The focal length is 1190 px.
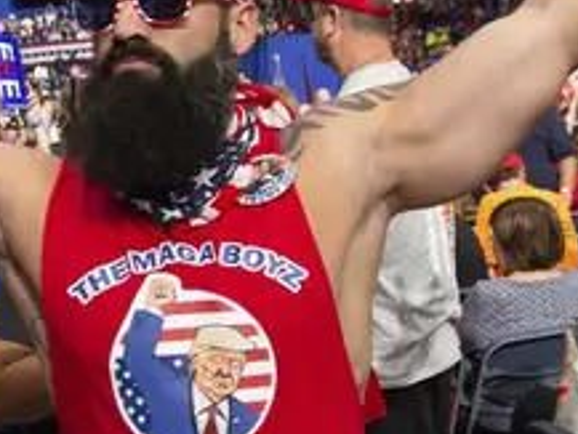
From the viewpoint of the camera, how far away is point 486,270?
445cm

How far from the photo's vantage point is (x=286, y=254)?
4.50 feet

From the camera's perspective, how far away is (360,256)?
1.50 metres

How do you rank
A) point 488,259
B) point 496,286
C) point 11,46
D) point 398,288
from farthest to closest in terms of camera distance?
point 11,46 > point 488,259 > point 496,286 > point 398,288

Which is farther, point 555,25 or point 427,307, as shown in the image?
point 427,307

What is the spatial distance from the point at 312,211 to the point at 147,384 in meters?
0.29

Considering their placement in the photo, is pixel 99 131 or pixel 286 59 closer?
pixel 99 131

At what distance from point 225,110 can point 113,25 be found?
0.60ft

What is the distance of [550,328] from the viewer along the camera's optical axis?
367 cm

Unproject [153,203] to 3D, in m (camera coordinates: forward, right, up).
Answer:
(1.38, -0.16, 0.02)

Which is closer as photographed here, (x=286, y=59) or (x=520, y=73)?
(x=520, y=73)

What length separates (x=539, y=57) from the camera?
1.46 metres

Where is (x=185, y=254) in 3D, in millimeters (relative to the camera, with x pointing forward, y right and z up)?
(1355, -119, -42)

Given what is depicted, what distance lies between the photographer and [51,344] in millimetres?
1396

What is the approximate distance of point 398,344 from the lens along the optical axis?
2977 millimetres

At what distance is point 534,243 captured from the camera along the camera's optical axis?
147 inches

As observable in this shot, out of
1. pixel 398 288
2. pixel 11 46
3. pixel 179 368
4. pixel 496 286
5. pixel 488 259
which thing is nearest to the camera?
pixel 179 368

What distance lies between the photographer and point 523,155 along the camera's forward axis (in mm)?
5752

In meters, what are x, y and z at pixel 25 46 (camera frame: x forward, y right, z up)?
(22.10, -4.98, 3.22)

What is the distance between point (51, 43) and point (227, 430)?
21691 millimetres

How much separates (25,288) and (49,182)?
14cm

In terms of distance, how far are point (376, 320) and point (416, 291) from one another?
123mm

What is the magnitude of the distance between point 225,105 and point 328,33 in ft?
5.39
